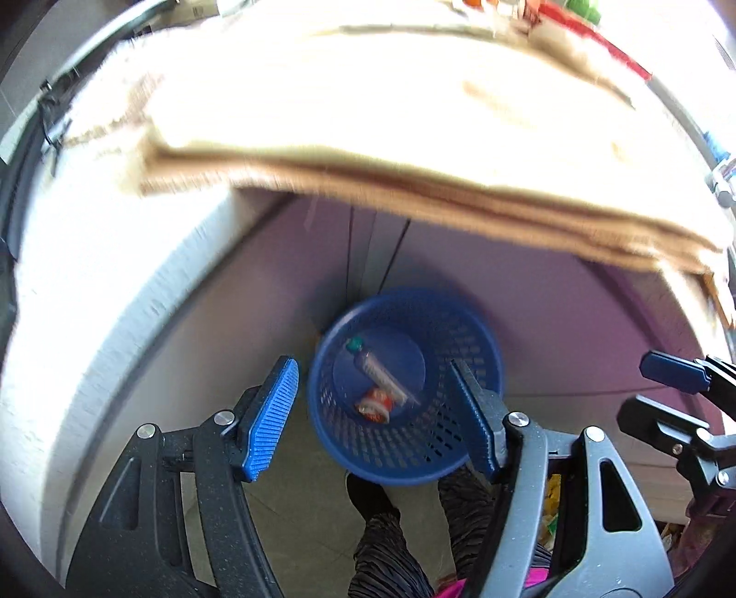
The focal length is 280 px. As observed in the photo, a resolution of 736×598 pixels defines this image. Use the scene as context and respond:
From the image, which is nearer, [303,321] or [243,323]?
[243,323]

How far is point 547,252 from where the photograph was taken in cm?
20.9

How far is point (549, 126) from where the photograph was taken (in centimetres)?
11.7

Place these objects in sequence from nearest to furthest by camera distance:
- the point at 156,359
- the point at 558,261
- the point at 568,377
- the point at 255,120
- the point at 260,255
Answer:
1. the point at 255,120
2. the point at 156,359
3. the point at 260,255
4. the point at 558,261
5. the point at 568,377

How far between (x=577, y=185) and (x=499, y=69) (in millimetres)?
95

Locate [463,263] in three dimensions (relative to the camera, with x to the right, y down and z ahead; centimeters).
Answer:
(10.3, -3.1, 29.9)

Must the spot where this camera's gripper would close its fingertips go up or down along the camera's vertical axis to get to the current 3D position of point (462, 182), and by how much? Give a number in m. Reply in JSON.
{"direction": "up", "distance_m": 0.083}

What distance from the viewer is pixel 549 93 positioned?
0.126m

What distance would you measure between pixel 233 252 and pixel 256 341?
0.139m

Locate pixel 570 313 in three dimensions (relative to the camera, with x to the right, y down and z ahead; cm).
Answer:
(20.1, 2.2, 23.3)

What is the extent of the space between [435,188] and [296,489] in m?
0.733

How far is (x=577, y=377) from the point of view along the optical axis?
285mm

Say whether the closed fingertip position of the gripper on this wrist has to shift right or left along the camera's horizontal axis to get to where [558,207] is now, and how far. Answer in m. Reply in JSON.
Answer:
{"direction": "right", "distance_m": 0.099}

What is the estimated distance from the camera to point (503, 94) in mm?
120

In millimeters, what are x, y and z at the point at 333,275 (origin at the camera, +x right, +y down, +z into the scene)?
(-46, -20, 358)

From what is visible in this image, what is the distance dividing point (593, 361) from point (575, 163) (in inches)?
9.74

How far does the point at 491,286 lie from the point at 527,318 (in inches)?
2.23

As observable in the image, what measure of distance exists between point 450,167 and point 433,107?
0.119 feet

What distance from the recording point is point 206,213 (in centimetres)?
9.8

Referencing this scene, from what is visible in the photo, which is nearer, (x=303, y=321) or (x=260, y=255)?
(x=260, y=255)

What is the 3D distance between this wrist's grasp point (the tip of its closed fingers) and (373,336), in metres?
0.358

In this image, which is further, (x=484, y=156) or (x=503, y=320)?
(x=503, y=320)

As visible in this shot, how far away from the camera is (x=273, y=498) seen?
21.47 inches

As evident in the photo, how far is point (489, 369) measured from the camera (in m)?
0.329

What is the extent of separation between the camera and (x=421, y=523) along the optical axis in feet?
1.929

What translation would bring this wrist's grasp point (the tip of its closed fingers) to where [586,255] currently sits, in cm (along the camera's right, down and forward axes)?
(13.0, -5.6, 0.2)

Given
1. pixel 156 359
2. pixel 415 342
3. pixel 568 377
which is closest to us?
pixel 156 359
